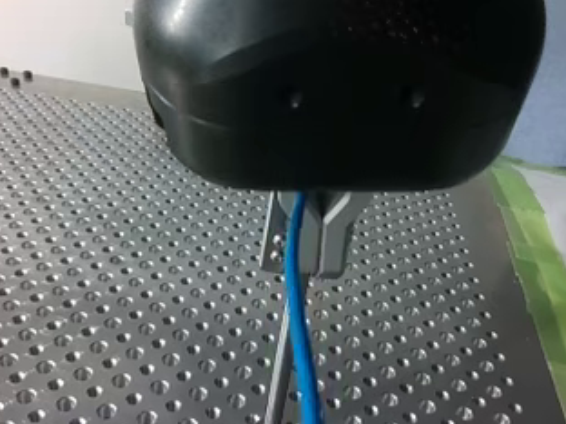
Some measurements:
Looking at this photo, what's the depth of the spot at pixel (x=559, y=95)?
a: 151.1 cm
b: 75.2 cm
b: 75.2 cm
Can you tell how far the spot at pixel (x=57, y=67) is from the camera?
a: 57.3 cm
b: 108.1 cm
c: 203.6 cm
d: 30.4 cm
b: 108.1 cm
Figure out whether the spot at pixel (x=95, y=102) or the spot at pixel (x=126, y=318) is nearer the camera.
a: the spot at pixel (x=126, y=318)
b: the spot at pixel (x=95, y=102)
a: the spot at pixel (x=126, y=318)
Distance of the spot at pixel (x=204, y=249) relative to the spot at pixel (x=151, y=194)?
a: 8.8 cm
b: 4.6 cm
a: 8.8 cm
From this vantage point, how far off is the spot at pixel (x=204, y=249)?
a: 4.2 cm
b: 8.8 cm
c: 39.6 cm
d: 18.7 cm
c: 39.6 cm
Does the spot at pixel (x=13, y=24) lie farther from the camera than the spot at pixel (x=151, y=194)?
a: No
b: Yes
b: Yes
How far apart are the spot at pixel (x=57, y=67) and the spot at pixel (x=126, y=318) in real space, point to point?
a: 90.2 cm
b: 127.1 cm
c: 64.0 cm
a: 90.2 cm
